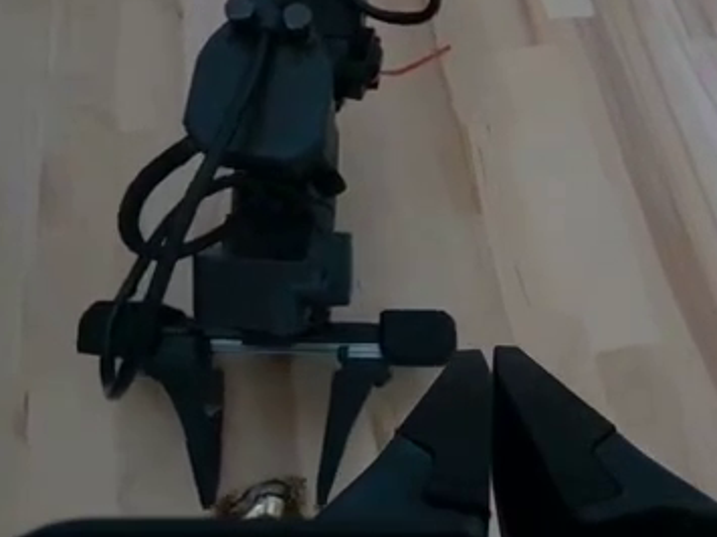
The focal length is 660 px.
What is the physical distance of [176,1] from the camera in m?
0.495

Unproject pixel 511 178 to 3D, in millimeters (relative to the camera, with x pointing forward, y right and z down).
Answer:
(439, 105, -61)

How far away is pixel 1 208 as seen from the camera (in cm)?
42.1

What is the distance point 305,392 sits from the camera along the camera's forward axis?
14.87 inches

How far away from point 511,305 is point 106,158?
0.913 ft

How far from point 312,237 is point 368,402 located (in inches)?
4.68

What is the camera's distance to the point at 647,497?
0.057 m

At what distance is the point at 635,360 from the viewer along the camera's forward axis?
0.388 metres

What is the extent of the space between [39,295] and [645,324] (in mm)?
366

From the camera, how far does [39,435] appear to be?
1.200 ft

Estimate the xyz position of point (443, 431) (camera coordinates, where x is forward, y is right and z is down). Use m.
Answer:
(0.073, 0.010, 0.018)

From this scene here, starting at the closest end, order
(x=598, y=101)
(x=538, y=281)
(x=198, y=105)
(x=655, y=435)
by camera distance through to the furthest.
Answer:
(x=198, y=105)
(x=655, y=435)
(x=538, y=281)
(x=598, y=101)

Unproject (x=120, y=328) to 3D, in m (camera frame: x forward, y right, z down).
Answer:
(0.322, -0.112, 0.028)

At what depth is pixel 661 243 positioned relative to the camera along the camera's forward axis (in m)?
0.421

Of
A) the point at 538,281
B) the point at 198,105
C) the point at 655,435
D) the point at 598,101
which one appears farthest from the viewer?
the point at 598,101

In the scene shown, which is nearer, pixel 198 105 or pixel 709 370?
pixel 198 105

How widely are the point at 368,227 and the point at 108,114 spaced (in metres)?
0.194

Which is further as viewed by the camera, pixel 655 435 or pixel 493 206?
pixel 493 206

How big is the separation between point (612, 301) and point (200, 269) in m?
0.253

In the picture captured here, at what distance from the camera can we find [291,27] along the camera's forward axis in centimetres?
26.8

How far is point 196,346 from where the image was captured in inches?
12.87

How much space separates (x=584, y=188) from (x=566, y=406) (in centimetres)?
38.8

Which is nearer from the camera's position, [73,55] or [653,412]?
[653,412]
